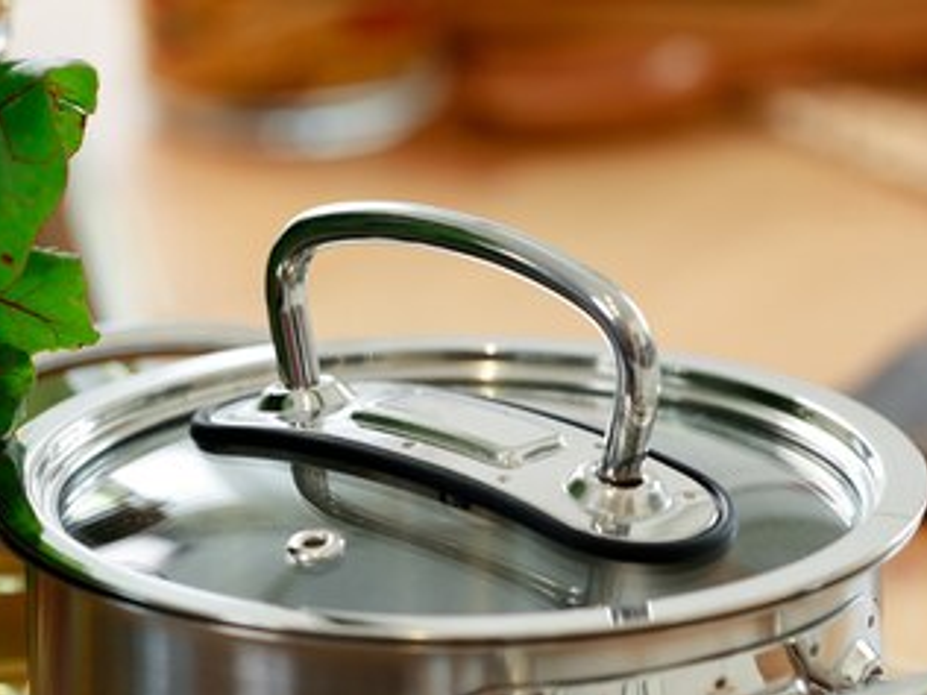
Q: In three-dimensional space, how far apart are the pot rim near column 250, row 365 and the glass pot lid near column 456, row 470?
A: About 0.085 m.
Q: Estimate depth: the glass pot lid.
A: It's 0.821 m away.
